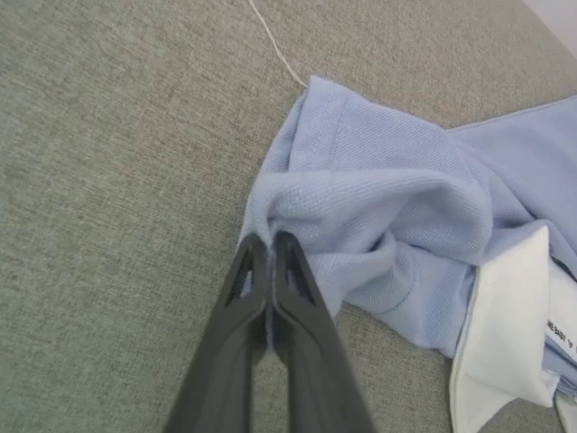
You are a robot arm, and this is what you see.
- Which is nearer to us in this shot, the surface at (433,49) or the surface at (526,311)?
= surface at (526,311)
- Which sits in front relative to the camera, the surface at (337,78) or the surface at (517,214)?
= surface at (337,78)
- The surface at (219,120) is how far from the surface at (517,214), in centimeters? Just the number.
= 17.1
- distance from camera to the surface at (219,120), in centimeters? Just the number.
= 15.3
